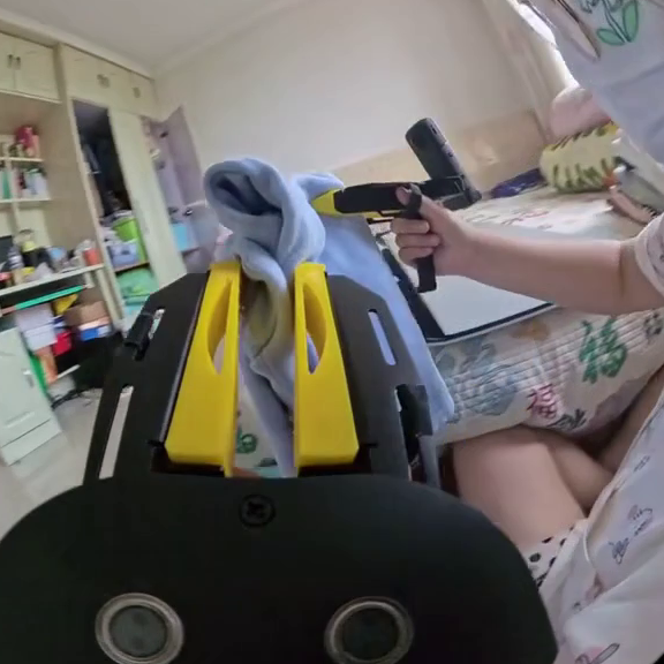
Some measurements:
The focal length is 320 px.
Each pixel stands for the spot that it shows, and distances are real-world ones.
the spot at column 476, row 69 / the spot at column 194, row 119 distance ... 3.74 m
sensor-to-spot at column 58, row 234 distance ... 2.54 m
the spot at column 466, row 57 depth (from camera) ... 2.78 m
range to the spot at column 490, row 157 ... 3.32 m
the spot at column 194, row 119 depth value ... 3.37 m
